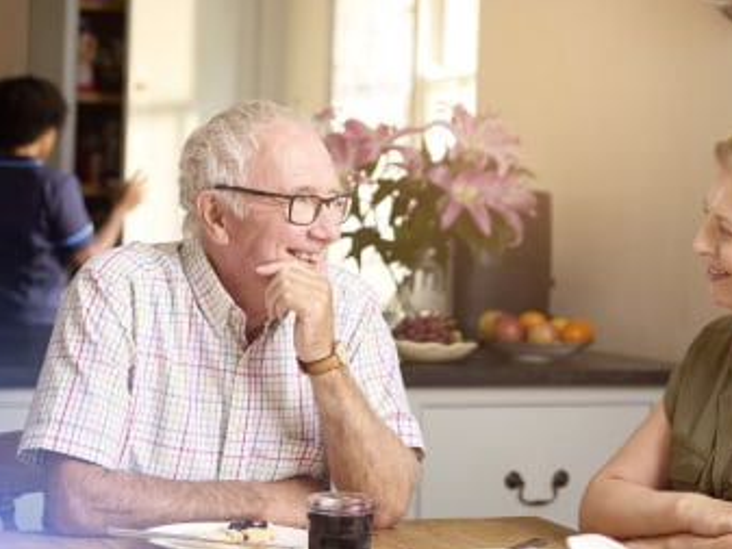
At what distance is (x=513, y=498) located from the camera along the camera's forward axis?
3357 millimetres

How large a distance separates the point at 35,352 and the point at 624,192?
130 centimetres

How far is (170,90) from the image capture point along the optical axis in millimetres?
5667

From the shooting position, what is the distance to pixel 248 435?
2.30 meters

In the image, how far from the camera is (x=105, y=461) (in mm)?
2192

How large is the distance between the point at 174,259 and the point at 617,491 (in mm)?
653

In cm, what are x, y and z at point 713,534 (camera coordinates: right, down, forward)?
(39, 29, 202)

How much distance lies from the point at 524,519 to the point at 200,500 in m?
0.45

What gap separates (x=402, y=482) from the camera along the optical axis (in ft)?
7.52

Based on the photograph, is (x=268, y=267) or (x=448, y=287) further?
(x=448, y=287)

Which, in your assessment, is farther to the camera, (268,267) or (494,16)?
(494,16)

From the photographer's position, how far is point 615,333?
3.81 metres

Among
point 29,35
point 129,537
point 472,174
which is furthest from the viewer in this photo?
point 29,35

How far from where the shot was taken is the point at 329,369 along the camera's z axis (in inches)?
87.7

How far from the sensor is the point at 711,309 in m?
3.46

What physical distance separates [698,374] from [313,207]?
54cm

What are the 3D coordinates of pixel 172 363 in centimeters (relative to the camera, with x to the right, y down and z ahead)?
(-25, 11, 229)

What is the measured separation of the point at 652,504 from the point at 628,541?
59mm

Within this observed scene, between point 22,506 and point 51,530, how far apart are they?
89 centimetres

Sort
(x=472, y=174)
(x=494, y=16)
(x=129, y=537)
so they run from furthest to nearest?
(x=494, y=16) > (x=472, y=174) > (x=129, y=537)

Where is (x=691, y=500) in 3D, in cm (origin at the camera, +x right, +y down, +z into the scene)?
(38, 26, 209)

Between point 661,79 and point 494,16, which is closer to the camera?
point 661,79

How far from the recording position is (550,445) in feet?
11.1
